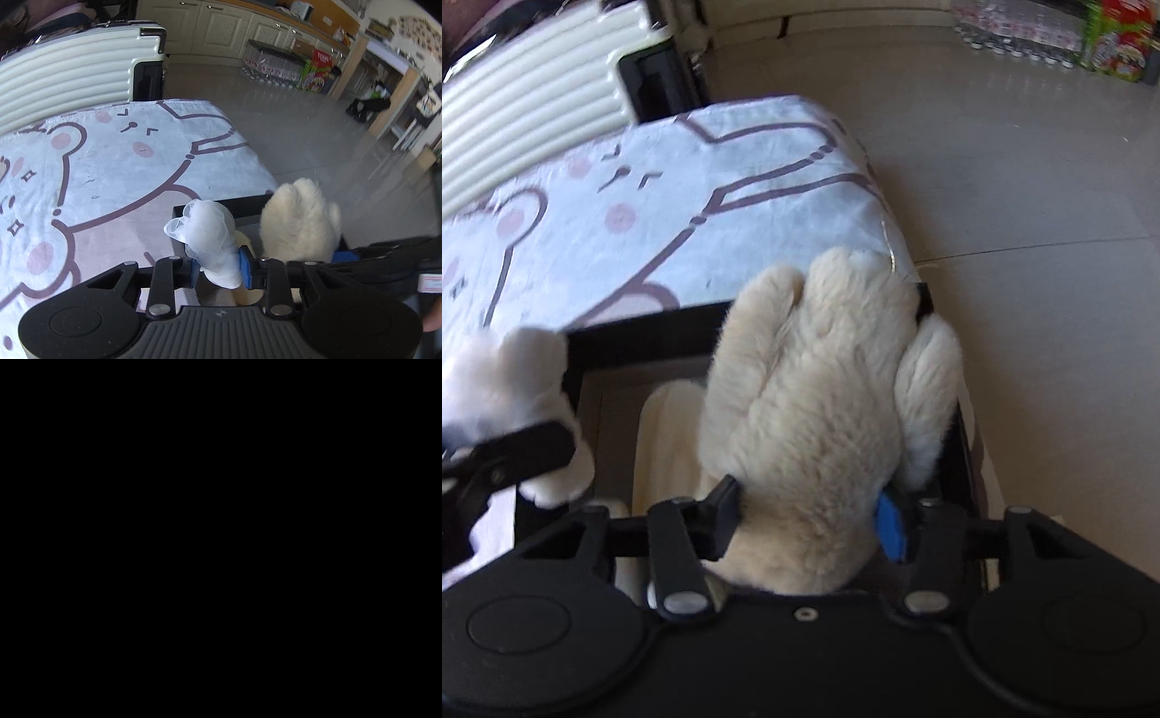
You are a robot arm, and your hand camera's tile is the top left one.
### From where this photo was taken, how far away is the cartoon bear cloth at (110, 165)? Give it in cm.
About 29.0 cm.

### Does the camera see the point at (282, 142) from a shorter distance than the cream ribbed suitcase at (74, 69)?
No

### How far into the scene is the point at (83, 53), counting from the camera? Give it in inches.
Roughly 9.8 in.

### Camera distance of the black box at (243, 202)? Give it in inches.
That's 9.2 in.

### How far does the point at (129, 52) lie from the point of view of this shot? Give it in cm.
About 30.1 cm from the camera.

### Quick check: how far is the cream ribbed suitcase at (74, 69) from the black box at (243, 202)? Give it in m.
Around 0.409 m, point to point.

